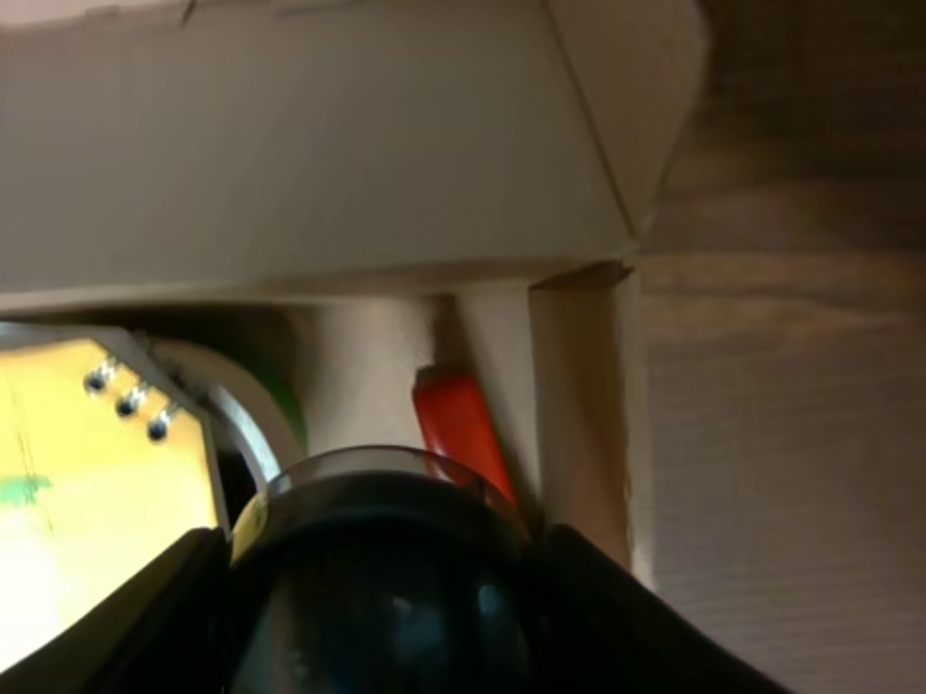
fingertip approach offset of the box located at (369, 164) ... 71 mm
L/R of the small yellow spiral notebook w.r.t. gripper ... left
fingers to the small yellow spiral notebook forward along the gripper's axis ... 31 mm
